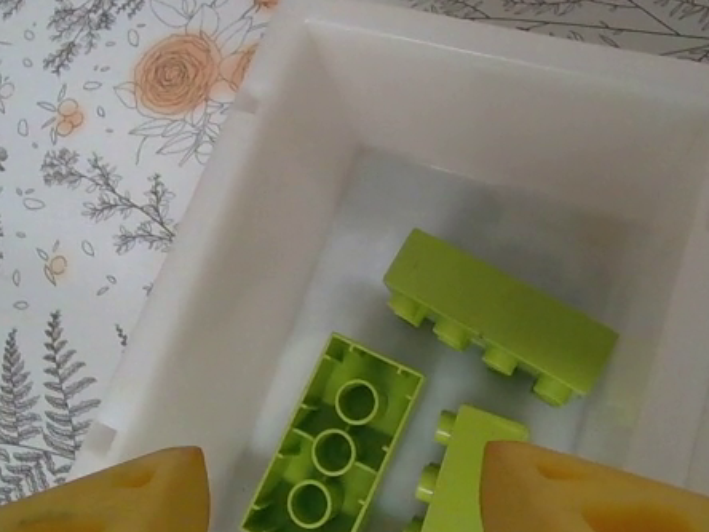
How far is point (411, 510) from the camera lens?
0.645ft

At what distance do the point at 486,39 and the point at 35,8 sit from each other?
0.242 metres

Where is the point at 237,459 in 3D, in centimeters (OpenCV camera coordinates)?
(-3.9, 6.4, 20.9)

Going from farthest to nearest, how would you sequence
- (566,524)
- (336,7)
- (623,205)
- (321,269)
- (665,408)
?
(321,269) > (623,205) > (336,7) > (665,408) > (566,524)

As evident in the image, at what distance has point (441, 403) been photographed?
20.4 cm

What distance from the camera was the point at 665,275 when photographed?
0.455ft

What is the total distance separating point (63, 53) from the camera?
0.908 feet

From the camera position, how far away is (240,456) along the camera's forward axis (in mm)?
211

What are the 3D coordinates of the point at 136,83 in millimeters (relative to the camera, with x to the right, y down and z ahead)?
(-95, -79, 264)

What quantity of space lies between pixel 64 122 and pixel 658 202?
0.236 m

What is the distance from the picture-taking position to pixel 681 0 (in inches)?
8.80

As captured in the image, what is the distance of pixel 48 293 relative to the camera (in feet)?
0.810

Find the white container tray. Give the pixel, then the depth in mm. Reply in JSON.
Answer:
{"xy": [229, 261], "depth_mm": 160}

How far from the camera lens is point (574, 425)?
193mm

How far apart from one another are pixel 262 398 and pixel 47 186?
136 mm

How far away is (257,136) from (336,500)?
4.12 inches

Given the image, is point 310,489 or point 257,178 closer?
point 257,178

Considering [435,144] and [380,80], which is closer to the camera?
[380,80]
